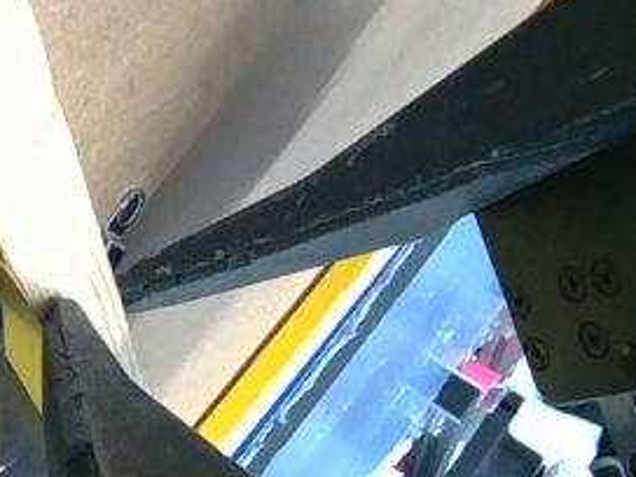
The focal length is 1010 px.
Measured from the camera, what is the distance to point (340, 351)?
434 mm

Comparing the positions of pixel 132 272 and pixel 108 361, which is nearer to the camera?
pixel 108 361

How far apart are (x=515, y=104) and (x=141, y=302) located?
0.218ft

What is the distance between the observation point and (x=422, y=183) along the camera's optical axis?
0.154m

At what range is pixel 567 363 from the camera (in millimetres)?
190

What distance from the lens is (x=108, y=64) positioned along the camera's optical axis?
0.139m

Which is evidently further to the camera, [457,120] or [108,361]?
[457,120]

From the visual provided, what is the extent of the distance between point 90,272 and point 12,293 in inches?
0.55

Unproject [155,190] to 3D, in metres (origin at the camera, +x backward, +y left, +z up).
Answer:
(-0.173, 0.028, 0.008)

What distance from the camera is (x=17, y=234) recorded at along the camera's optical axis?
0.122 metres

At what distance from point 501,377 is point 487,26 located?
75.5 centimetres

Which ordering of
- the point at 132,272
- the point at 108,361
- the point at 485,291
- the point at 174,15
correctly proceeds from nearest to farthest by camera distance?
the point at 108,361 → the point at 174,15 → the point at 132,272 → the point at 485,291

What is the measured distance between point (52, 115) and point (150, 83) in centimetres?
3.9

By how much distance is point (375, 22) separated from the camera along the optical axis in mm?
224

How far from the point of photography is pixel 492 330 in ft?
3.055

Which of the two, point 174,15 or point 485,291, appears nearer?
point 174,15

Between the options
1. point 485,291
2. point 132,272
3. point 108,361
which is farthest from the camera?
point 485,291

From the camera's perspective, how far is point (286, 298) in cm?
27.8

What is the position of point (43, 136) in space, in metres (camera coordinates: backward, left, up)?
(-0.116, 0.032, 0.012)

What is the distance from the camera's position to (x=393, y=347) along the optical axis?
545 mm

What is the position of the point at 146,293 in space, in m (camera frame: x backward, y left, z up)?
(-0.169, 0.029, -0.009)

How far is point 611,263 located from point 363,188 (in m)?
0.045
